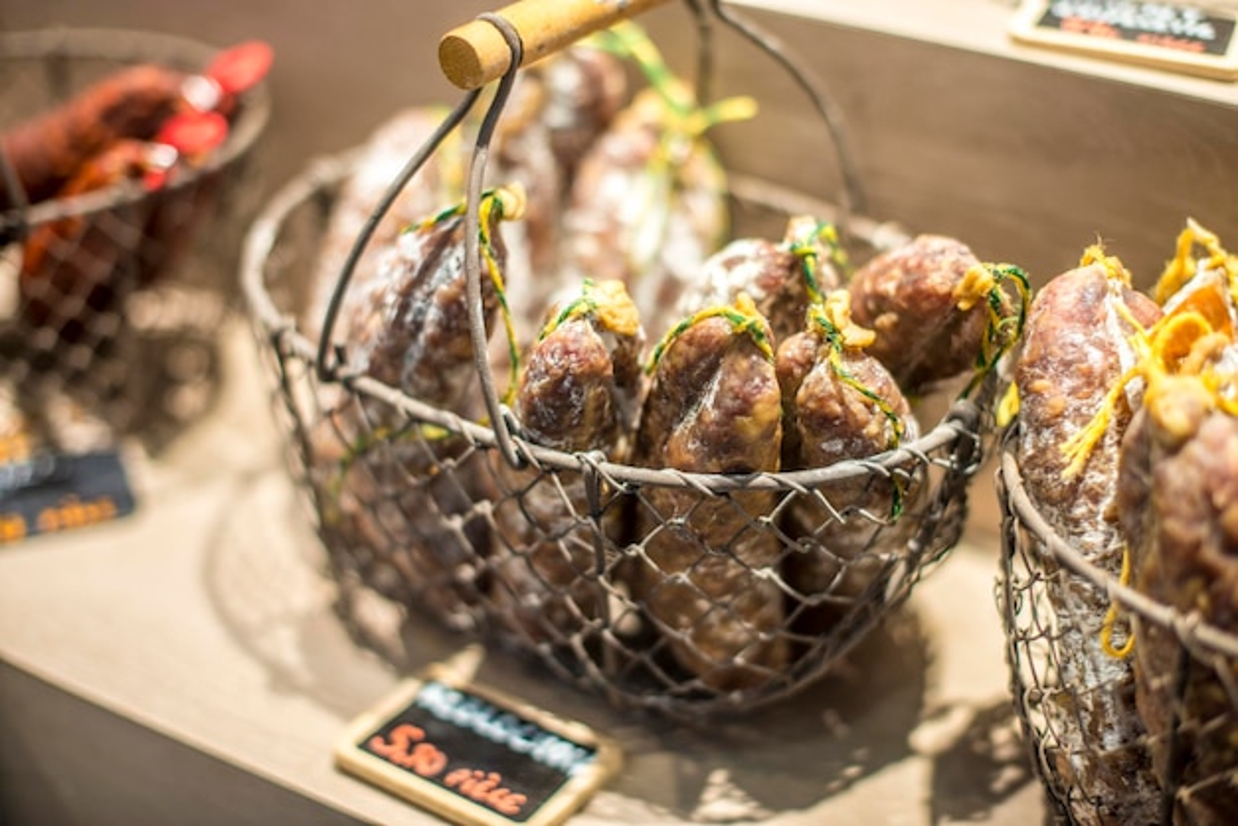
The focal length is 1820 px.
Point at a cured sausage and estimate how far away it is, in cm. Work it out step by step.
Position in the image: (414, 457)
Edges: (406, 595), (434, 216)
Size in the image = √((434 - 406)² + (595 - 216)²) = 380 px
True size ≈ 14.8 cm
Distance from the camera = focal length × true size / size in the image = 1820 × 14.8 / 380 = 70.9 cm
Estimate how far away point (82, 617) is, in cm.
77.3
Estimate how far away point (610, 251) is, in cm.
80.3
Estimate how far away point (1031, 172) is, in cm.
76.5
